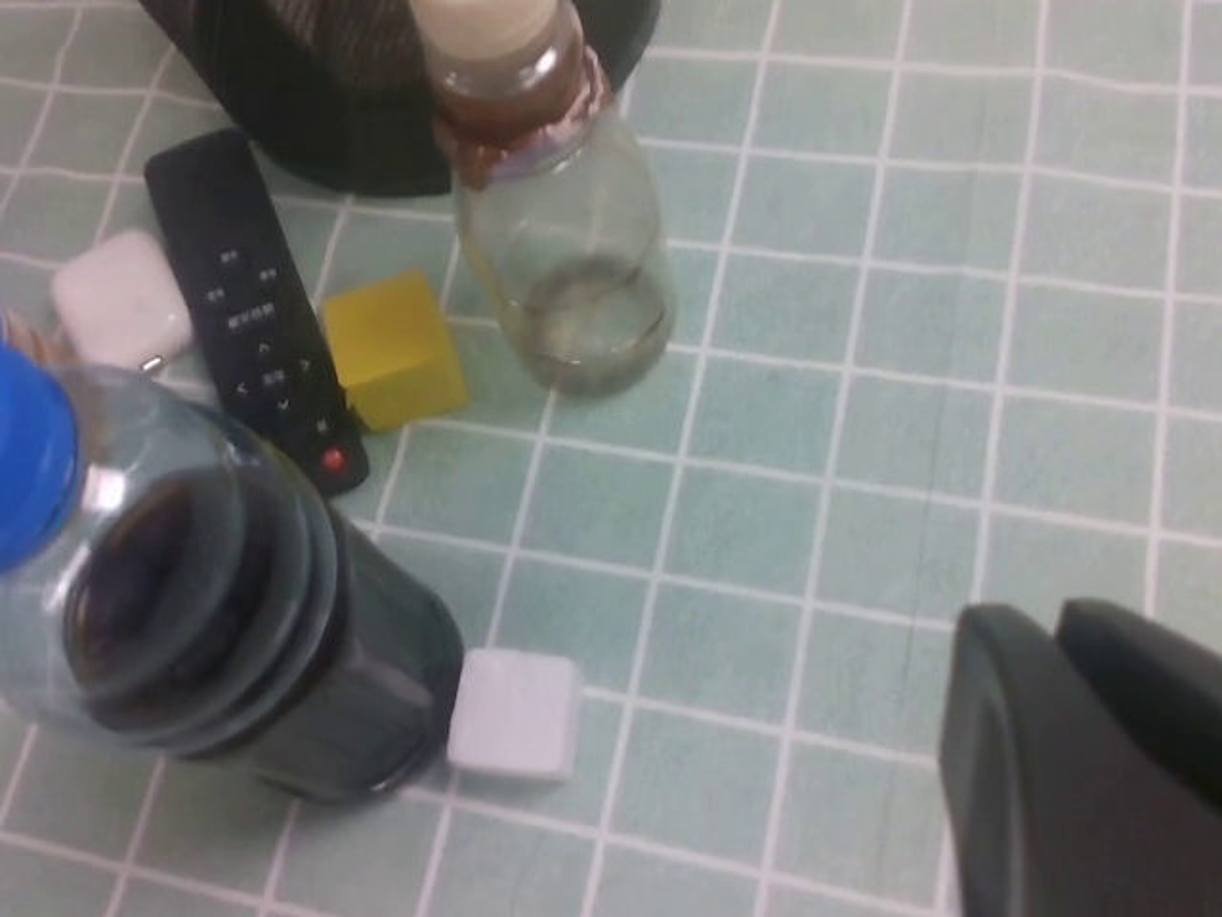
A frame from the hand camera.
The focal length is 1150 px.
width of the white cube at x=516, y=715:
3.7 cm
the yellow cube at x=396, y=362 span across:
3.8 cm
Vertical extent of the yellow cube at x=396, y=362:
3.6 cm
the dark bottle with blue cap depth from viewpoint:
21.6 cm
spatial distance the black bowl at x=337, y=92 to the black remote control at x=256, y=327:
8.9 cm
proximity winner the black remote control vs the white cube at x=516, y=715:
the white cube
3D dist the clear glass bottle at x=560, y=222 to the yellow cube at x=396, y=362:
9.6 cm
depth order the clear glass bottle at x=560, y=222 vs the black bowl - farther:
the black bowl
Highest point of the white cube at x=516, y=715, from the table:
2.8 cm
